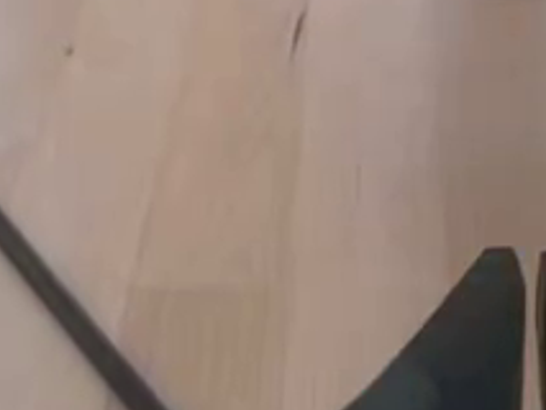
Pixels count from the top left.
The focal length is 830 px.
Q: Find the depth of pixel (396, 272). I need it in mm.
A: Approximately 250 mm.
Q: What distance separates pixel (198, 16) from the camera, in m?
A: Estimated at 0.351 m.
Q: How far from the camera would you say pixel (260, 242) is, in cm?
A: Roughly 26.5 cm from the viewpoint.
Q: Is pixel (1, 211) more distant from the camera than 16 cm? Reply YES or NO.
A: YES
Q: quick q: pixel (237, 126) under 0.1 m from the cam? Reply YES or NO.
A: NO
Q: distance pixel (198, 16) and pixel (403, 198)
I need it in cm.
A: Roughly 13.2 cm.
